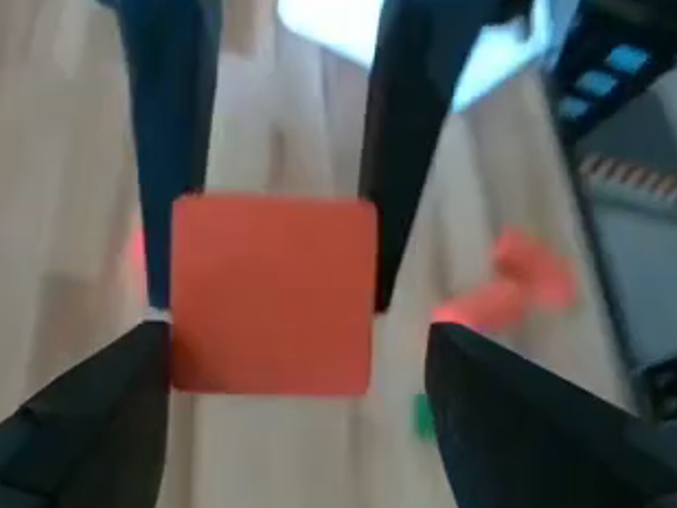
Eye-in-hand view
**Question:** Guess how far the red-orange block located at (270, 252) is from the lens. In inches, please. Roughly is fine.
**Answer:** about 4 inches

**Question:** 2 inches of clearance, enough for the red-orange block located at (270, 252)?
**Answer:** yes

